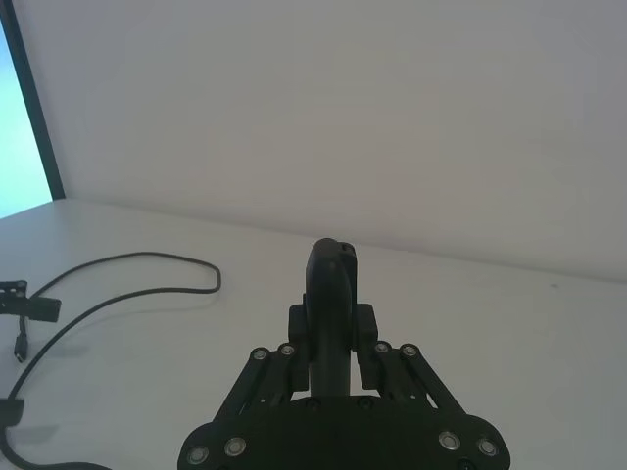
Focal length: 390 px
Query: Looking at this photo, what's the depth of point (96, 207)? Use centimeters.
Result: 68.8 centimeters.
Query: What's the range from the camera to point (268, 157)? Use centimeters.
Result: 60.2 centimeters.
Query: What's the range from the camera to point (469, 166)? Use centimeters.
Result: 52.3 centimeters.
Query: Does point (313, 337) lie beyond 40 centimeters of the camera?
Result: No.
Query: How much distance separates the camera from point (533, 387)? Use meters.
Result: 0.363 meters.
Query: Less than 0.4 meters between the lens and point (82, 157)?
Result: No.
